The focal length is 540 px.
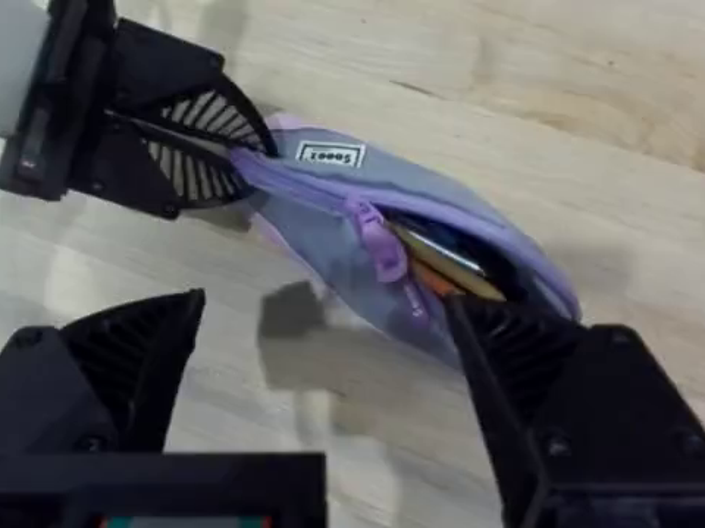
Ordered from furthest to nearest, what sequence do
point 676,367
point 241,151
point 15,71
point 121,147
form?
point 676,367 → point 241,151 → point 121,147 → point 15,71

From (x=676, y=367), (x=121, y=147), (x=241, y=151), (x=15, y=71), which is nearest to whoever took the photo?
(x=15, y=71)

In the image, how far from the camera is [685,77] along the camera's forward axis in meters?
0.352

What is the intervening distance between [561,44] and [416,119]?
0.104 meters

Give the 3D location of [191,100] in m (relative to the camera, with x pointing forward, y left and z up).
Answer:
(0.264, 0.081, 0.082)

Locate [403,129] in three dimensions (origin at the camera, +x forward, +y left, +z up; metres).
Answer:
(0.362, -0.034, 0.090)

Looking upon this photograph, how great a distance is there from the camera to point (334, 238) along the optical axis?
0.296m

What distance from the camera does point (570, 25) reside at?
1.171 feet

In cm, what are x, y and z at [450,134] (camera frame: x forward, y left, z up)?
(36.0, -6.4, 8.7)

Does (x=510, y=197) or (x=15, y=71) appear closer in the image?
(x=15, y=71)

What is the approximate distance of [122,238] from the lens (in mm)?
374

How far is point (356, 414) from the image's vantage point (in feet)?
1.187

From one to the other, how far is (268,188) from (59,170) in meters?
0.099

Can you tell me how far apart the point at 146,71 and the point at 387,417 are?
254 millimetres

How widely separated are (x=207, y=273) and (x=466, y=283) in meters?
0.175

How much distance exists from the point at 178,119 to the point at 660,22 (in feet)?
1.011

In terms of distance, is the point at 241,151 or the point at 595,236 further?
the point at 595,236

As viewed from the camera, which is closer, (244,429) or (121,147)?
(121,147)

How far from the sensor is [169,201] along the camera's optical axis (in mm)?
261

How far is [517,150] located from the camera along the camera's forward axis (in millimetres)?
357

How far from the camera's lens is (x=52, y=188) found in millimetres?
228

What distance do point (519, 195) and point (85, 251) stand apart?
30.3 centimetres

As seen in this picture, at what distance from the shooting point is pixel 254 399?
1.202 ft
